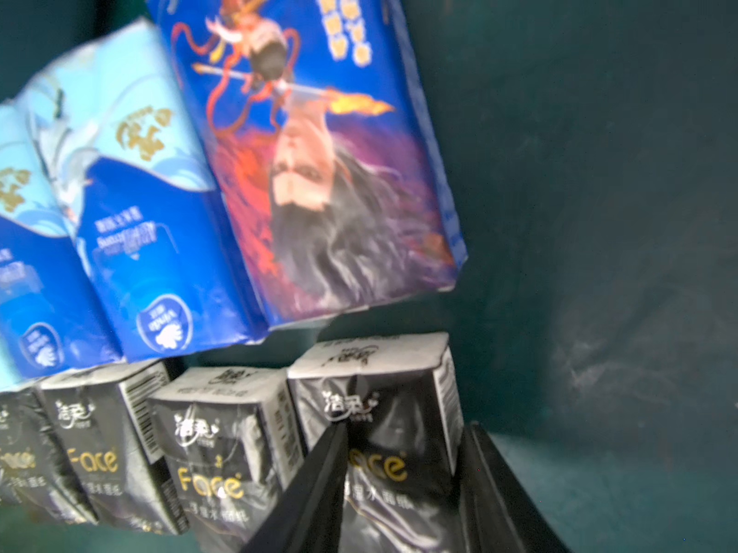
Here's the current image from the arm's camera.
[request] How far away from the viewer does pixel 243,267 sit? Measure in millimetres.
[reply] approx. 85 millimetres
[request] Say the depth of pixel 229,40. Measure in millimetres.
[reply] approx. 66 millimetres
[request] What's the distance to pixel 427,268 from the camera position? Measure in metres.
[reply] approx. 0.067 metres
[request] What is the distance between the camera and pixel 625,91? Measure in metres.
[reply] approx. 0.070 metres
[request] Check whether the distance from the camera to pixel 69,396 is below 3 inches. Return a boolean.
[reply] false
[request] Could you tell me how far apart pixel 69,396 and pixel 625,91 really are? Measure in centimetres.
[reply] approx. 19.5 centimetres
